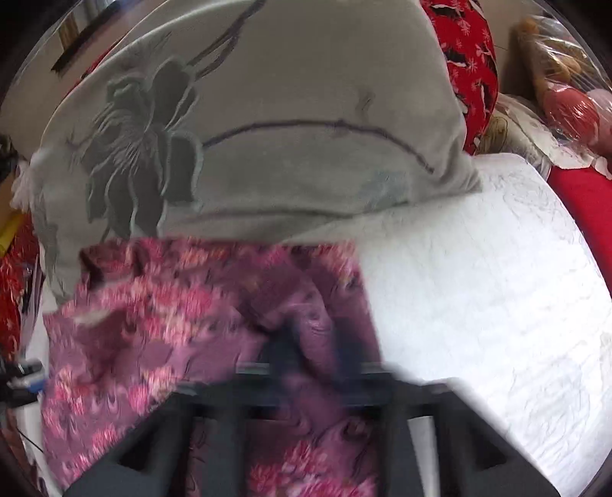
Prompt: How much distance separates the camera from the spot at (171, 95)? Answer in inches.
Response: 4.6

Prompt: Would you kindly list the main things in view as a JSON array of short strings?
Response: ["grey cushion", "floral cloth", "white padded surface", "red patterned fabric", "clear plastic bag", "dark gripper"]

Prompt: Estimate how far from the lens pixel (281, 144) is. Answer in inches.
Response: 5.5

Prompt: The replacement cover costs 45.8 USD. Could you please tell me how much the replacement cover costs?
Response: The replacement cover costs 45.8 USD.

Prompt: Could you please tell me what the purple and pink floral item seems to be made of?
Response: Soft woven fabric

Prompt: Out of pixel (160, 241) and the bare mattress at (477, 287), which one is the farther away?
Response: pixel (160, 241)

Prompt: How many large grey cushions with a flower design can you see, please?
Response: There is one large grey cushion with a flower design.

